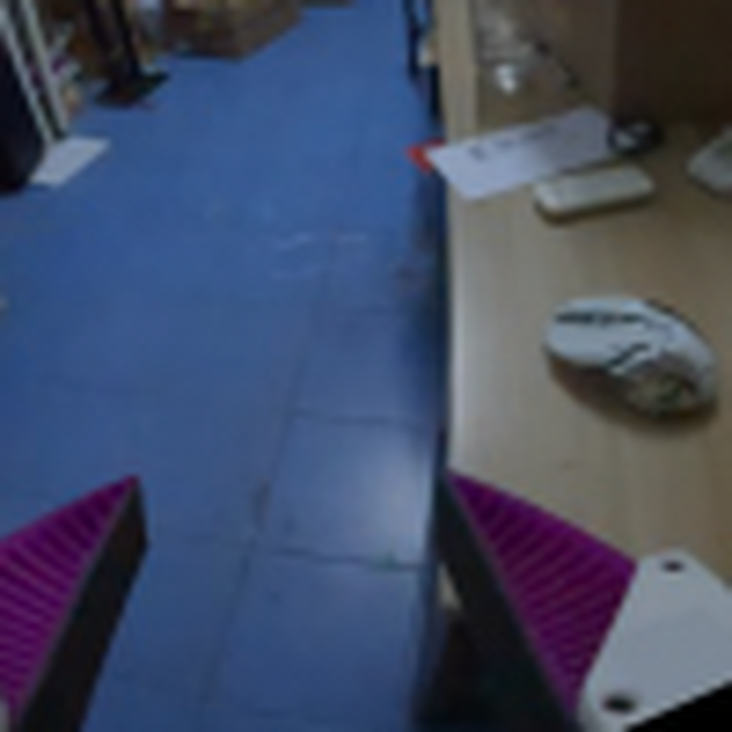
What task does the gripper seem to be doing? Possibly reaching for something on the desk; unclear
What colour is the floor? Blue
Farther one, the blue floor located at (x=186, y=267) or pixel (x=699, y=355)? The blue floor located at (x=186, y=267), I'd say.
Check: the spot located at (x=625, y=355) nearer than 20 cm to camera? no
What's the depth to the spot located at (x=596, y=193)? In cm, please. That's 53.4 cm.
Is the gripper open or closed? Open
